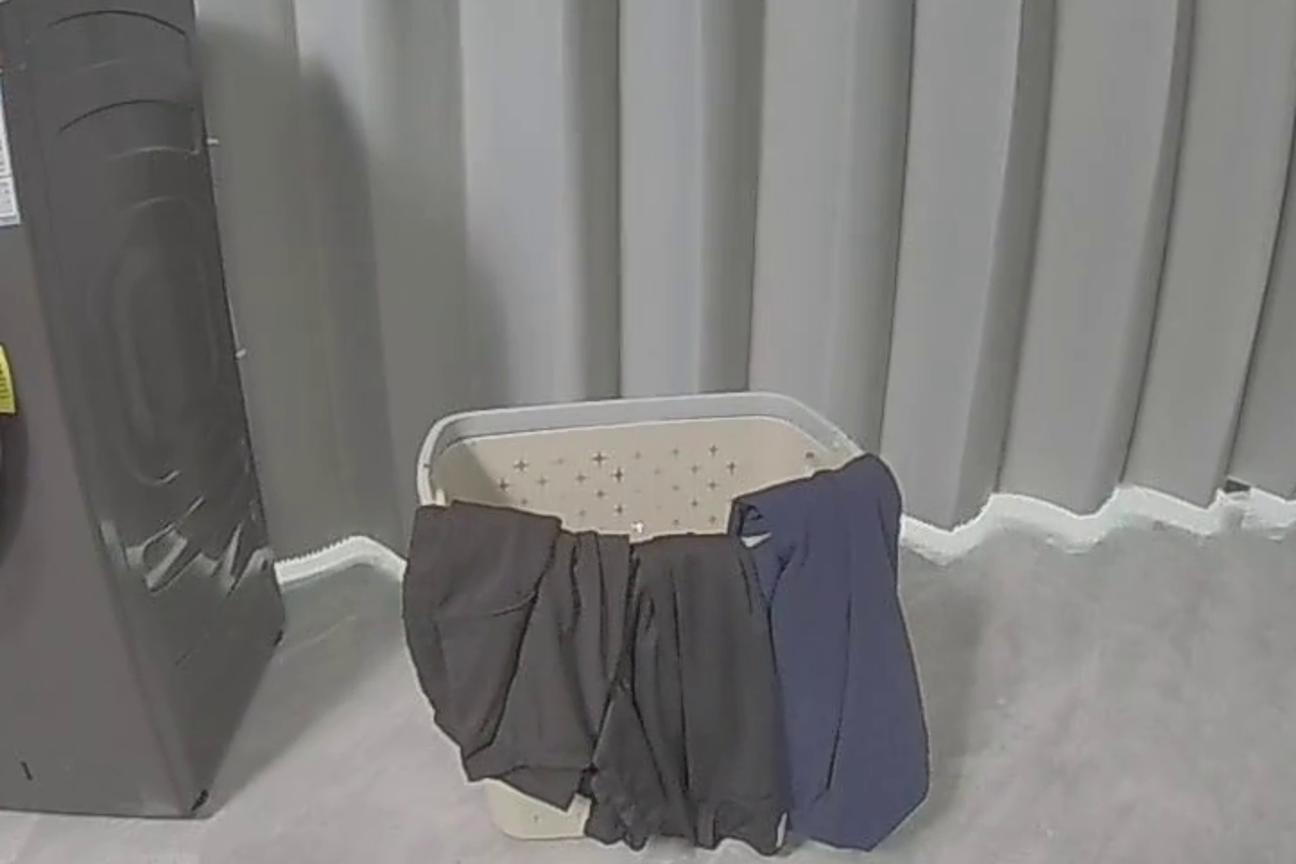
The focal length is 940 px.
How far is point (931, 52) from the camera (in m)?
1.150
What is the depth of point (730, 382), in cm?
130.3
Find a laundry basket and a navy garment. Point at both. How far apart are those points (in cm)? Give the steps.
Laundry basket: pixel (633, 472), depth ≈ 98.2 cm
Navy garment: pixel (823, 538), depth ≈ 73.0 cm
Gap across the image ≈ 15.5 cm
Depth gap = 98.2 − 73.0 = 25.2 cm
Straight-line distance = √(gap across the image² + depth gap²) = √(15.5² + 25.2²) = 29.6 cm
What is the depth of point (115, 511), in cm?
75.6
